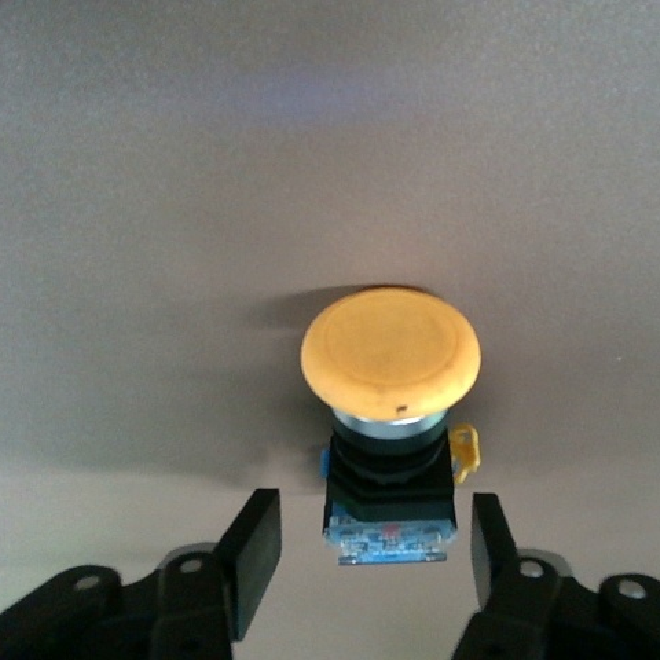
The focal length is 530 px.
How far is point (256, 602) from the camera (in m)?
0.137
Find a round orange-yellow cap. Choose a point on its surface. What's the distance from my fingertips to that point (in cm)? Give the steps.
Where the fingertips would meet: pixel (375, 537), depth ≈ 16.4 cm
Round orange-yellow cap: pixel (391, 354), depth ≈ 10.7 cm
Ahead = object depth - fingertip depth = 10.7 - 16.4 = -5.7 cm
Right of the fingertips ≈ 0.7 cm
Down from the fingertips ≈ -5.9 cm
Straight-line distance = √(ahead² + right² + down²) = √((-5.7)² + 0.7² + (-5.9)²) = 8.2 cm
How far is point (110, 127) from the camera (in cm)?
10.0
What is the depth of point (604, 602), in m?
0.104
